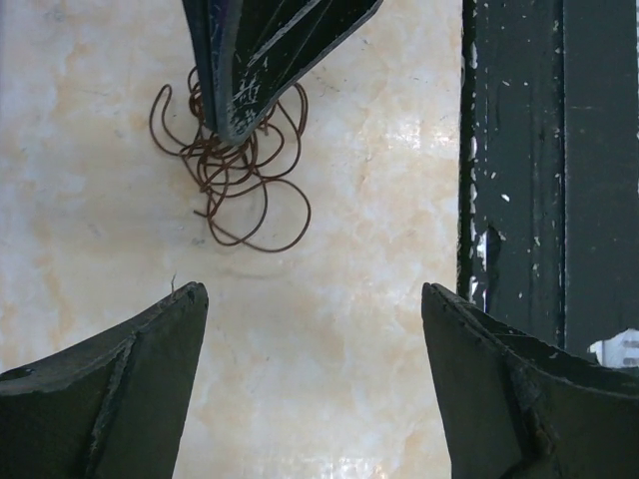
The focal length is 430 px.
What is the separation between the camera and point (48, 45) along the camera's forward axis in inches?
10.54

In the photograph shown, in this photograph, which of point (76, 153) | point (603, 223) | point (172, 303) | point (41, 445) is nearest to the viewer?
point (41, 445)

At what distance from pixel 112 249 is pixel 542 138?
11.35 inches

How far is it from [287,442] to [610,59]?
0.333 m

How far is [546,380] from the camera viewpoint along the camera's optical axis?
0.234 feet

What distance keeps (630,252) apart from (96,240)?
344mm

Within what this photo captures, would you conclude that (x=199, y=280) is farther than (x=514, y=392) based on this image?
Yes

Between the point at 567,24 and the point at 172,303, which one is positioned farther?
the point at 567,24

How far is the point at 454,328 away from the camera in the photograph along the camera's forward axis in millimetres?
114

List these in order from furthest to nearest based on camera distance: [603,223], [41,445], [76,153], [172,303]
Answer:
1. [603,223]
2. [76,153]
3. [172,303]
4. [41,445]

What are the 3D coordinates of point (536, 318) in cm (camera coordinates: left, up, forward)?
(-14.0, -5.1, 28.0)

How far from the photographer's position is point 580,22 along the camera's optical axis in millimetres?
297

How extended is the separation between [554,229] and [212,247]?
0.731ft

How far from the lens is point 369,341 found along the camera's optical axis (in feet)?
0.892

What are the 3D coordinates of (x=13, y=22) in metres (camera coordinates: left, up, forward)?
(0.194, 0.138, 0.267)

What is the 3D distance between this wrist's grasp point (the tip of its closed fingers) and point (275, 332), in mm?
126

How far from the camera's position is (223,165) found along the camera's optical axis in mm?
271

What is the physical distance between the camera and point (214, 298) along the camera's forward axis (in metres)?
0.265

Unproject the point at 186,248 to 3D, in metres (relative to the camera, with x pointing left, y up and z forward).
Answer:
(0.083, -0.006, 0.266)

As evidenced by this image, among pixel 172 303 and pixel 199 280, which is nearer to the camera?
pixel 172 303

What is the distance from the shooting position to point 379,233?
27.8 cm

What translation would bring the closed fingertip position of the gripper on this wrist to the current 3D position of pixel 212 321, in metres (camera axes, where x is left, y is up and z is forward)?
(0.064, -0.031, 0.115)

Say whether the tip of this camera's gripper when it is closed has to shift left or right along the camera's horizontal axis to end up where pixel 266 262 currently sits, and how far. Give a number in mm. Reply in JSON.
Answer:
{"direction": "left", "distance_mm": 31}

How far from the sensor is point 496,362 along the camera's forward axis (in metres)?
0.087

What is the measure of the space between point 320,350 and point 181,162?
147 millimetres

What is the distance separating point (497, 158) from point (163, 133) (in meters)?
0.218

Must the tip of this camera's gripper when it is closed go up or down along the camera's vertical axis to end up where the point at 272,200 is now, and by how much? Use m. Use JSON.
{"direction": "up", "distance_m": 0.044}
